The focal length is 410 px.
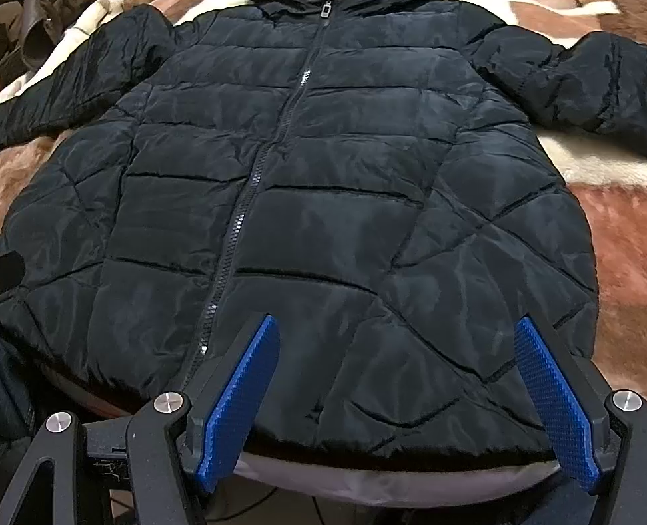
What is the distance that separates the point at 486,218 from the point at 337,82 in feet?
0.764

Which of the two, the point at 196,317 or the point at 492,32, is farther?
the point at 492,32

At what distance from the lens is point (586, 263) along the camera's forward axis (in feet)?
0.735

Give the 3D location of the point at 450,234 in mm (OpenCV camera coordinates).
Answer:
(87, -19, 274)

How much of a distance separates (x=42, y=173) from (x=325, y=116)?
11.91 inches

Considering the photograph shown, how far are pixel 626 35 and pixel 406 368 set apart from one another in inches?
23.24

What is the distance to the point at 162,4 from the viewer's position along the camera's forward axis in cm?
64.0

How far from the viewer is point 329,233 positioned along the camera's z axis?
29.2 cm

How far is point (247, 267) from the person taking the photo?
0.953 ft

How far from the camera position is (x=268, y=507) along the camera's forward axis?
604 millimetres

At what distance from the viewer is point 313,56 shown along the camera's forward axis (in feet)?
1.436

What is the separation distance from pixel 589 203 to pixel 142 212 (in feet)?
1.320

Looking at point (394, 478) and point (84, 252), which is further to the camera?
point (84, 252)

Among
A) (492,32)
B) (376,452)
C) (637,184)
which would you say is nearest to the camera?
(376,452)

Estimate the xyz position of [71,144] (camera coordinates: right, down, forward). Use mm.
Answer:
(-279, -115, 371)

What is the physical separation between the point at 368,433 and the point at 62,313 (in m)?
0.245

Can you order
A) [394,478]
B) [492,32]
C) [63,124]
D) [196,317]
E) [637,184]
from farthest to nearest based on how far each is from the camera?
[63,124] → [492,32] → [637,184] → [196,317] → [394,478]

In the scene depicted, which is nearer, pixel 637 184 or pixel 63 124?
pixel 637 184

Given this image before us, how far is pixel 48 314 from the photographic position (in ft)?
0.894

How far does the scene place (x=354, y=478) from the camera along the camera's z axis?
24.3 centimetres

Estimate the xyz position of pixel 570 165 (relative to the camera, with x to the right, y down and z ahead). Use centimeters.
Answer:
(23.9, -9.2, 33.9)

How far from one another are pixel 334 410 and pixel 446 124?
10.39 inches

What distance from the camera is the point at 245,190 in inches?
12.91
